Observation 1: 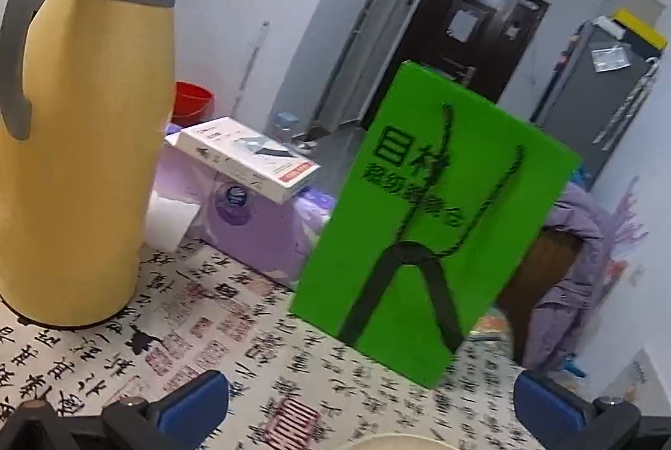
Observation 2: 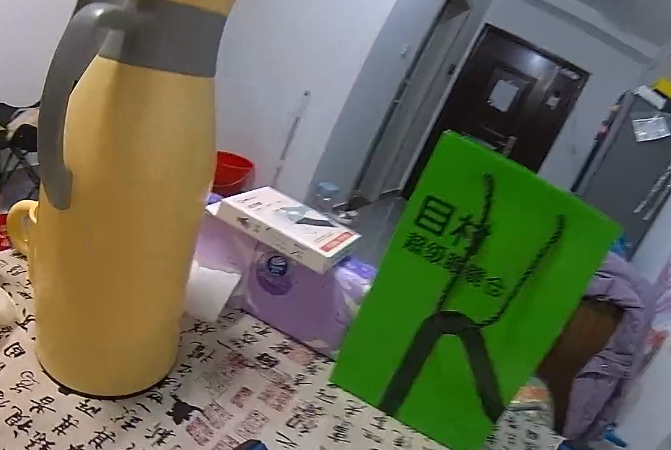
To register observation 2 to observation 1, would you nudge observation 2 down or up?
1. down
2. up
2.

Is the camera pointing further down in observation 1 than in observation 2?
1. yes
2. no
1.

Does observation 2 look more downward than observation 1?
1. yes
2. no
2.

